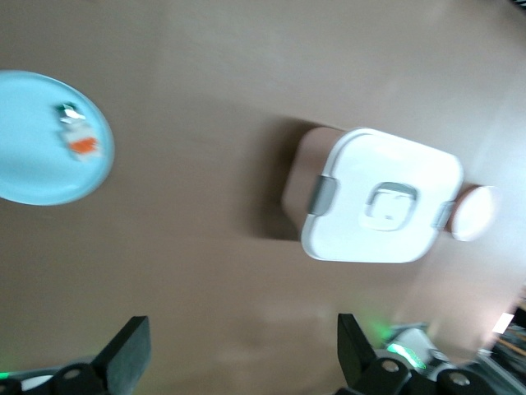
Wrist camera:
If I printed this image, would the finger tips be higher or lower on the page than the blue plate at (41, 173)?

lower

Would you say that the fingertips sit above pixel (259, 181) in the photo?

no

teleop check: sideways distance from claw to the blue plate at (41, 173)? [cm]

left by 31.9 cm

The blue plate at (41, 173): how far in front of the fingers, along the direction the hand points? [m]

0.306 m

